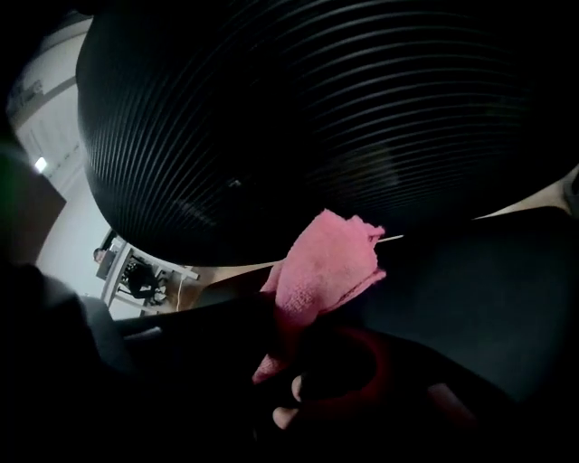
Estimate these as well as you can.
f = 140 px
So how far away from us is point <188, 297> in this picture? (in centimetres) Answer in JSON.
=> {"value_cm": 105.9}
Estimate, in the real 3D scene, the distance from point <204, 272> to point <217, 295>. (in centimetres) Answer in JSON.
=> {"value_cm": 128.1}
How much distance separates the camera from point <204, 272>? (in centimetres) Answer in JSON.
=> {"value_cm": 114.1}
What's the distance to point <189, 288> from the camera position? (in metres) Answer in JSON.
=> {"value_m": 1.134}
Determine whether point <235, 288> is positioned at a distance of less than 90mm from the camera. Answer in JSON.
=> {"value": false}
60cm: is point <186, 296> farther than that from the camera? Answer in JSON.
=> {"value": true}
